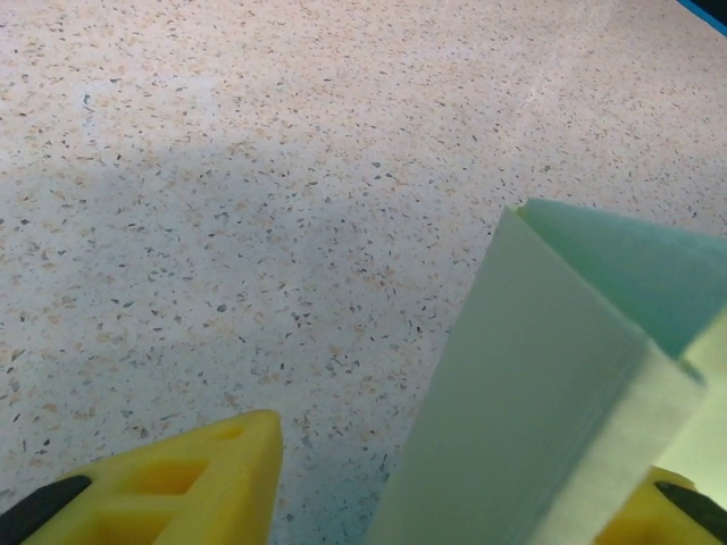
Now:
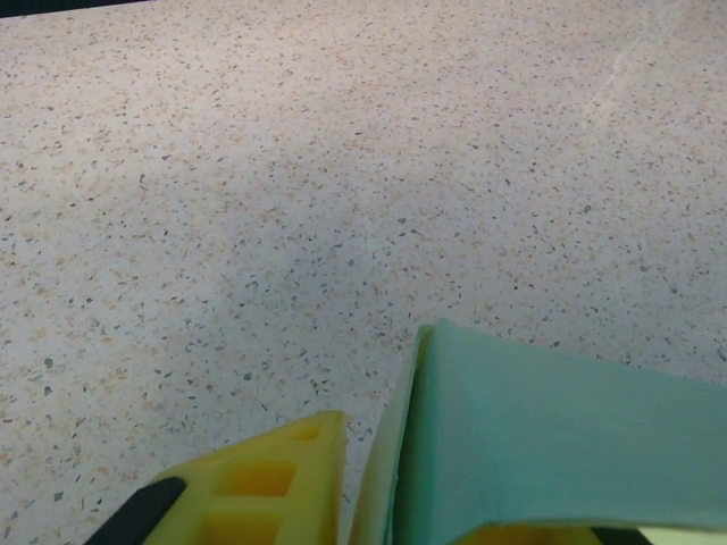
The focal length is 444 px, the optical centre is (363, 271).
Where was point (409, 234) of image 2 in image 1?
[384, 177]
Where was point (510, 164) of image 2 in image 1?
[476, 122]
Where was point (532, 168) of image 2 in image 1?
[495, 128]
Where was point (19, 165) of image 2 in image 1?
out of view
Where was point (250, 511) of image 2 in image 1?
on the gripper
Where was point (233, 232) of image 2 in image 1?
[197, 162]
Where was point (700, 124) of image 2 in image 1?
[633, 106]
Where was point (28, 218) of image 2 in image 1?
out of view
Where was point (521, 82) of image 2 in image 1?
[480, 52]
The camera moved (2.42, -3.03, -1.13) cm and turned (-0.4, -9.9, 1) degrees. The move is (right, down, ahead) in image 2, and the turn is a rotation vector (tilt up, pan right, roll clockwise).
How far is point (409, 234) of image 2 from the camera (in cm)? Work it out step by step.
In image 1: (384, 177)
Lens distortion: small
Corrected for the turn = (384, 177) rotated by (0.4, 9.9, -1) degrees = (461, 170)
Shift in y = 170 − 234 = -64 px
Pixels from centre = 170 − 271 = -101 px
Depth = (focal length × move down − pixels from centre × move ahead) ÷ shift = (444 × (-3.03) − (-101) × (-1.13)) ÷ (-64) = (-1345.32 − 114.13) ÷ (-64) = -1459.45 ÷ (-64) = 22.8 cm
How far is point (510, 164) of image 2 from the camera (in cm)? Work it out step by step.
In image 1: (476, 122)
Lens distortion: small
Corrected for the turn = (476, 122) rotated by (0.4, 9.9, -1) degrees = (560, 106)
Shift in y = 106 − 164 = -58 px
Pixels from centre = 106 − 271 = -165 px
Depth = (focal length × move down − pixels from centre × move ahead) ÷ shift = (444 × (-3.03) − (-165) × (-1.13)) ÷ (-58) = (-1345.32 − 186.45) ÷ (-58) = -1531.77 ÷ (-58) = 26.4 cm
